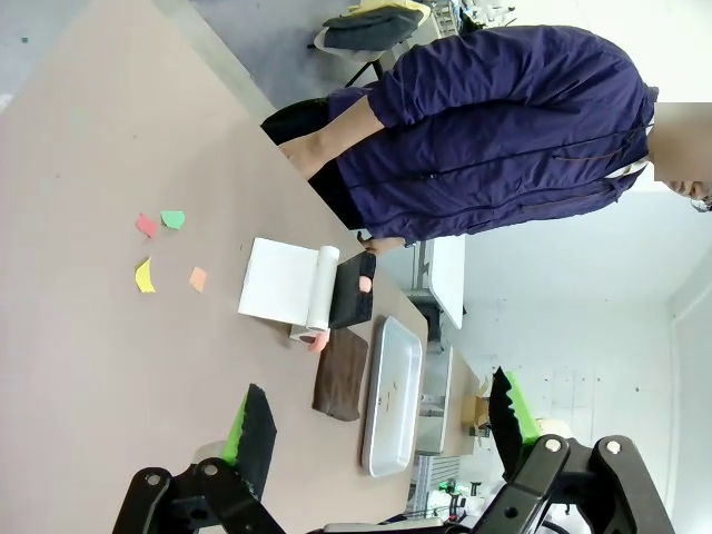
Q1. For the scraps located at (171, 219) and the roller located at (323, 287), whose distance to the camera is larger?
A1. The roller.

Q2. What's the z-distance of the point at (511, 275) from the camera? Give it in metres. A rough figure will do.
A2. 3.86 metres.

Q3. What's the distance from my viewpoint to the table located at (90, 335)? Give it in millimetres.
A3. 292 millimetres.

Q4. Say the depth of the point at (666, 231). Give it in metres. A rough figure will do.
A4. 2.71 metres.

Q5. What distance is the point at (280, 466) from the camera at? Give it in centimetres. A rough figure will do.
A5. 54 centimetres.

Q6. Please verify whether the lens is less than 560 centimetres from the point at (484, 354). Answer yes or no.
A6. Yes.

